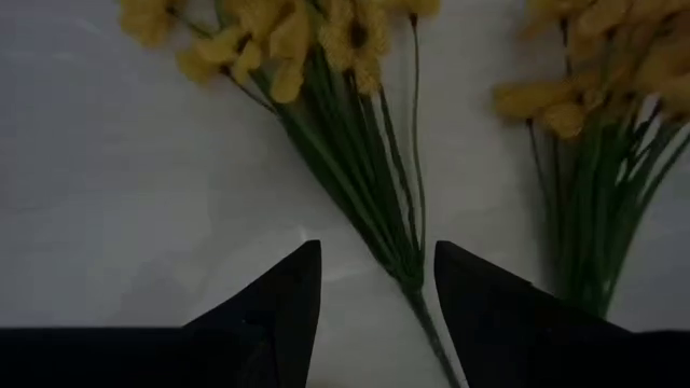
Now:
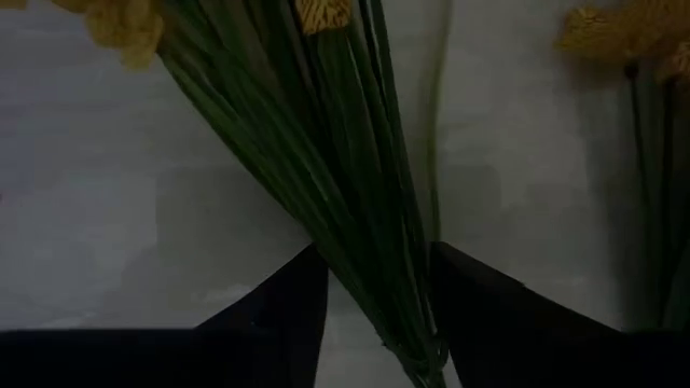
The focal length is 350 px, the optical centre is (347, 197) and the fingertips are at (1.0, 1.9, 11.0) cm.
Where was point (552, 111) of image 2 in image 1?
[489, 143]
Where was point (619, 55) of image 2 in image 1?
[521, 113]
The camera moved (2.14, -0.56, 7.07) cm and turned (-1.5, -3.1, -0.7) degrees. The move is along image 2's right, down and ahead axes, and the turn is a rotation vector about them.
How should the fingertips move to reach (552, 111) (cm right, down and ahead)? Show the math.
In image 1: (489, 143)
Lens distortion: small
With the camera's turn undone = (489, 143) rotated by (1.5, 3.1, 0.7) degrees = (513, 134)
Disparity in x = 513 - 552 = -39 px
Pixels from centre = 513 - 347 = 166 px
Depth = (focal length × move right - pixels from centre × move ahead) / disparity = (350 × 2.14 - 166 × 7.07) / (-39) = (749 - 1173.62) / (-39) = -424.62 / (-39) = 10.9 cm
Right of the camera = (x - centre x) × depth / focal length = (552 - 347) × 10.9 / 350 = 6.4 cm
Down from the camera = (y - centre y) × depth / focal length = (111 - 197) × 10.9 / 350 = -2.7 cm
Offset = (right, down, depth) - fingertips = (6.4, -2.7, 10.9) - (1.0, 1.9, 11.0) = (5.4, -4.6, -0.1) cm
If I closed now, would that point be between the fingertips? no
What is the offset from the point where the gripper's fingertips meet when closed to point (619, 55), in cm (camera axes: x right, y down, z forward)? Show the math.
In image 1: (521, 113)
Lens distortion: small
With the camera's turn undone = (521, 113) rotated by (1.5, 3.1, 0.7) degrees = (548, 103)
Disparity in x = 548 - 619 = -71 px
Pixels from centre = 548 - 347 = 201 px
Depth = (focal length × move right - pixels from centre × move ahead) / disparity = (350 × 2.14 - 201 × 7.07) / (-71) = (749 - 1421.07) / (-71) = -672.07 / (-71) = 9.5 cm
Right of the camera = (x - centre x) × depth / focal length = (619 - 347) × 9.5 / 350 = 7.4 cm
Down from the camera = (y - centre y) × depth / focal length = (55 - 197) × 9.5 / 350 = -3.9 cm
Offset = (right, down, depth) - fingertips = (7.4, -3.9, 9.5) - (1.0, 1.9, 11.0) = (6.4, -5.8, -1.5) cm
If I closed now, would that point be between the fingertips? no
